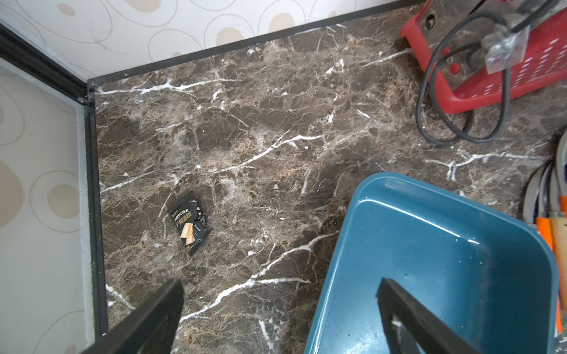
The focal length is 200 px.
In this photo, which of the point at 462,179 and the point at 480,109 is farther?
the point at 480,109

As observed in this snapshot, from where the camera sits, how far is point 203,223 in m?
0.31

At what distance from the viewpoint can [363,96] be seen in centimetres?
36.2

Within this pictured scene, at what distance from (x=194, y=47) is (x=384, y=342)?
1.899 ft

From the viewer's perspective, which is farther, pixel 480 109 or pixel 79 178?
pixel 79 178

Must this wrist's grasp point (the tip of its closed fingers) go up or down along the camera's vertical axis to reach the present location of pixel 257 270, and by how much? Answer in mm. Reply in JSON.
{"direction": "down", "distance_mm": 85}

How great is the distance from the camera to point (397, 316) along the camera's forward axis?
80mm

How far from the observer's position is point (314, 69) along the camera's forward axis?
376mm

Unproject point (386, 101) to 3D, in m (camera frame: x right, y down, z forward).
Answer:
(0.190, -0.126, 0.358)

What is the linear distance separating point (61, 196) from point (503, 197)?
74.1 cm

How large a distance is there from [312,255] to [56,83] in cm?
54.2

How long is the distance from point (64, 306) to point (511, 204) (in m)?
0.72

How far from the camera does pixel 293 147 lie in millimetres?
344

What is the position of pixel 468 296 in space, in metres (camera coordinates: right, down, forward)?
(0.271, 0.163, 0.286)

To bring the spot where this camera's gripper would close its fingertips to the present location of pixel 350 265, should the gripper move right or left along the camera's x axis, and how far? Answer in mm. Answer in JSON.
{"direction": "right", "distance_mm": 104}

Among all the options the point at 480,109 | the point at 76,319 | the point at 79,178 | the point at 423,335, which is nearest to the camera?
the point at 423,335

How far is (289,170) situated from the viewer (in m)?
0.34

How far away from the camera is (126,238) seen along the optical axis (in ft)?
1.04

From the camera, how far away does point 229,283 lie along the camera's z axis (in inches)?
11.82

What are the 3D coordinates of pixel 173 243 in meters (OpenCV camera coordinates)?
(-0.171, 0.100, 0.315)

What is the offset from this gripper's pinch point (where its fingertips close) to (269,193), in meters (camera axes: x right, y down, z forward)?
(-0.019, -0.024, 0.233)

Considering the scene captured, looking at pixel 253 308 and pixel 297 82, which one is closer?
pixel 253 308

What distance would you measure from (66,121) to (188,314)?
416 mm

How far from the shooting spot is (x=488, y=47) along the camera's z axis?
8.73 inches

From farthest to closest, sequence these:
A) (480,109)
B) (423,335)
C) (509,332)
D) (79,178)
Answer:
1. (79,178)
2. (480,109)
3. (509,332)
4. (423,335)

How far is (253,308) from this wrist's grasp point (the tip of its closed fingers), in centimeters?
24.1

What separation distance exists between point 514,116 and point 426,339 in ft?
1.59
